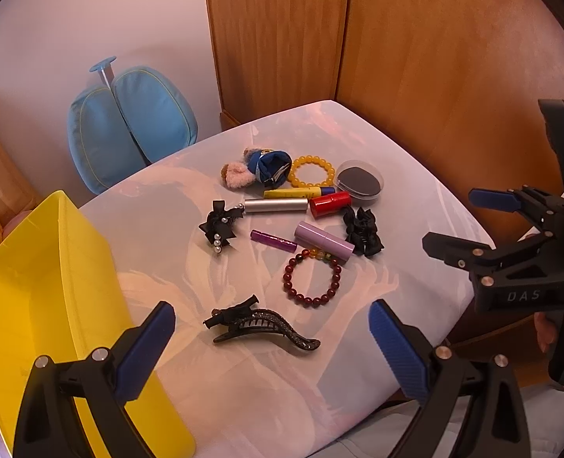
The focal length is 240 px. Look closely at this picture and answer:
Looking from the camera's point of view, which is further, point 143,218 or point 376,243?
point 143,218

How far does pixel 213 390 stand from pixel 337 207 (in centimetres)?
27.1

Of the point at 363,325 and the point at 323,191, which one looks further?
the point at 323,191

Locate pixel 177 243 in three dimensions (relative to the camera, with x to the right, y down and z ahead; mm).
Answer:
(-139, 19, 298)

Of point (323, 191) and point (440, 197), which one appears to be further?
point (440, 197)

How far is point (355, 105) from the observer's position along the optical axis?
0.506 meters

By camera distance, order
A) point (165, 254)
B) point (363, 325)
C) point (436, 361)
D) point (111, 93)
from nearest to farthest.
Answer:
point (436, 361) → point (363, 325) → point (165, 254) → point (111, 93)

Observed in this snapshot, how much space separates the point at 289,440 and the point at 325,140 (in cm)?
45.6

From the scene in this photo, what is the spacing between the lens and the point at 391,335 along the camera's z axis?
88 mm

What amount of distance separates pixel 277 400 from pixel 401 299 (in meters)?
0.188

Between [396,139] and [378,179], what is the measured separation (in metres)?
0.186

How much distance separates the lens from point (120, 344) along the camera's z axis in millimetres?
69

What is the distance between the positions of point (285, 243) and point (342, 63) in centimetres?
46.3

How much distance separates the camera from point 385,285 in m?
0.272

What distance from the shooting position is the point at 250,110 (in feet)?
2.995

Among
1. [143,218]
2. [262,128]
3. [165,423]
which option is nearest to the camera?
[165,423]

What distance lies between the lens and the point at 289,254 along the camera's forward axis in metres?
0.294

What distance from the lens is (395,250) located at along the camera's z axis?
29.9cm

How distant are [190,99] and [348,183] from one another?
1.038m

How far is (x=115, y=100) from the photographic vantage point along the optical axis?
1.747 ft

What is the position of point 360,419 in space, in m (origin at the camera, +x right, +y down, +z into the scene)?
(0.087, 0.201, 0.186)

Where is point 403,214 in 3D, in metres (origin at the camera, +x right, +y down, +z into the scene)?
(0.185, -0.023, 0.333)

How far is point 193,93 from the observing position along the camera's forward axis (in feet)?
3.249
